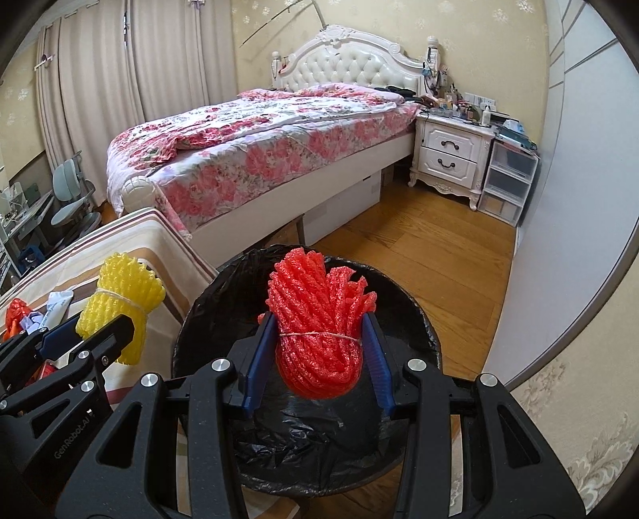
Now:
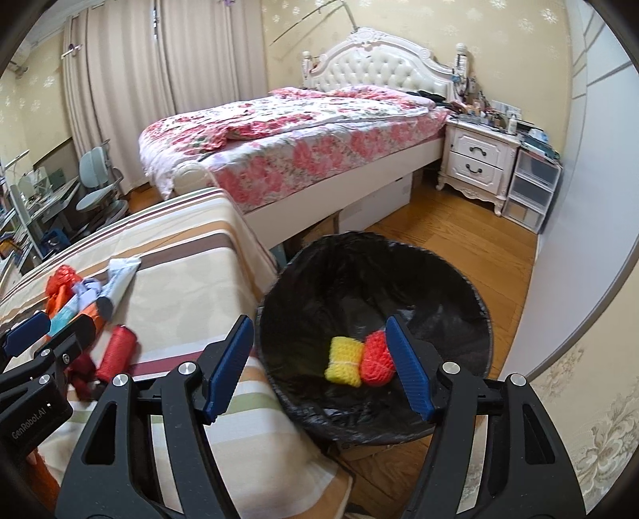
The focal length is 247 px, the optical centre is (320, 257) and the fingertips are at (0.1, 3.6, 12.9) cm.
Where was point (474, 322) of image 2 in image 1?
[423, 351]
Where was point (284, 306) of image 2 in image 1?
[209, 331]
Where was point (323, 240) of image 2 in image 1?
[246, 260]
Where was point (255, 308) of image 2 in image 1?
[174, 339]
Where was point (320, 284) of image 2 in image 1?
[249, 303]
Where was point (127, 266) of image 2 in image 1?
[61, 300]
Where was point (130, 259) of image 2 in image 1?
[65, 292]
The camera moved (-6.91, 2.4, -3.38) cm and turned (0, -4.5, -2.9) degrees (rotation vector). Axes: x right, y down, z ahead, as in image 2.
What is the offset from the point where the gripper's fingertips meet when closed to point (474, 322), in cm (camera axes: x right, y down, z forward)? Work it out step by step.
Match in image 1: (423, 351)
Lens distortion: large, but it has little effect on this depth
Without the rotation = (423, 351) rotated by (0, 4.5, 2.9) degrees = (441, 360)
Disparity in y = 360 - 322 = 38 px
Pixels from centre = 360 - 257 = 103 px
Depth = (focal length × move down - pixels from centre × move ahead) / disparity = (247 × 2.4 - 103 × (-3.38)) / 38 = (592.8 - (-348.14)) / 38 = 940.94 / 38 = 24.8 cm
Right of the camera ≈ 18.6 cm
Down from the camera ≈ 7.8 cm
From the fingertips = (right, down, depth) - fingertips = (18.6, 7.8, 24.8) - (0.1, 3.6, 12.9) = (18.5, 4.2, 11.9) cm
Between the fingers? no
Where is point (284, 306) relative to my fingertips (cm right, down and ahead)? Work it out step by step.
Match in image 1: (209, 331)
Lens distortion: too large to triangulate
Depth ≈ 30.4 cm
Right of the camera = (x - centre x) × depth / focal length = (284 - 320) × 30.4 / 247 = -4.4 cm
Down from the camera = (y - centre y) × depth / focal length = (306 - 257) × 30.4 / 247 = 6.0 cm
From the fingertips = (right, down, depth) - fingertips = (-4.4, 6.0, 30.4) - (0.1, 3.6, 12.9) = (-4.5, 2.4, 17.5) cm
Between the fingers? no
